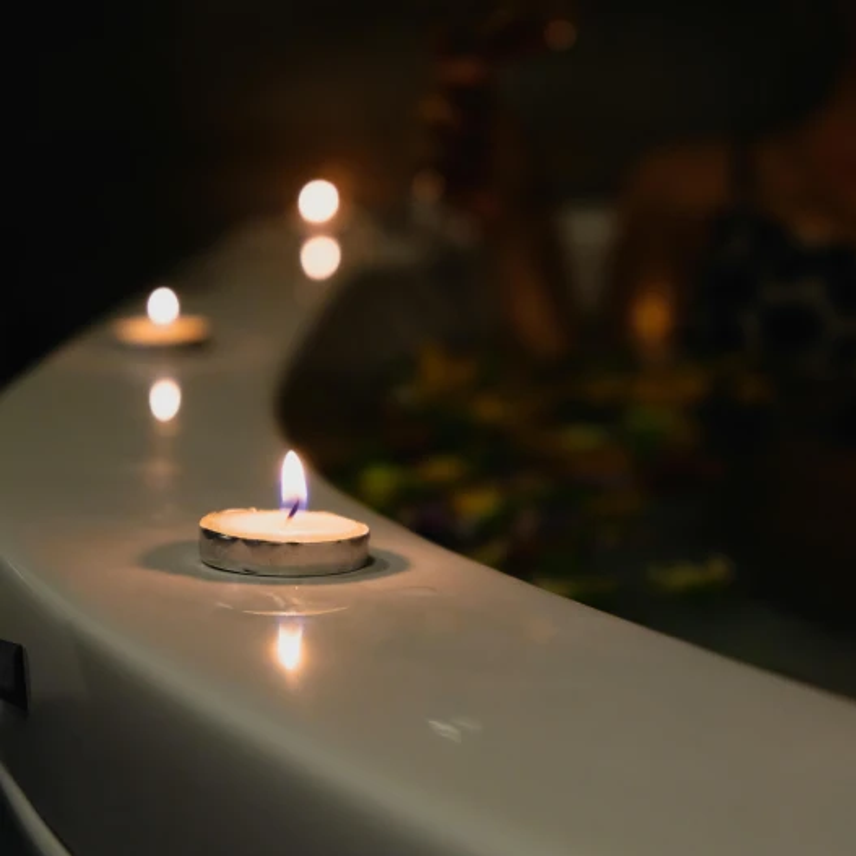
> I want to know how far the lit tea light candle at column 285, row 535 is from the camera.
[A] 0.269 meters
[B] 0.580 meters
B
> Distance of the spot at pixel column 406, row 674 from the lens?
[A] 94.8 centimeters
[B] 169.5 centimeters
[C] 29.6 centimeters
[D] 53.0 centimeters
D
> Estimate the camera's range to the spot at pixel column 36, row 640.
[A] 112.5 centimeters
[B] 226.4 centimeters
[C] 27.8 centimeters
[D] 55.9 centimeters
D
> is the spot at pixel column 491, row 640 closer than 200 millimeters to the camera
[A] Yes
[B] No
B
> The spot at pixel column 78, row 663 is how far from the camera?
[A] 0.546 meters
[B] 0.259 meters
A
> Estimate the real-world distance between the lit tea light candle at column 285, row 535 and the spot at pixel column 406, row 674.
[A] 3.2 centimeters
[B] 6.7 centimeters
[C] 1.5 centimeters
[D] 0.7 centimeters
B
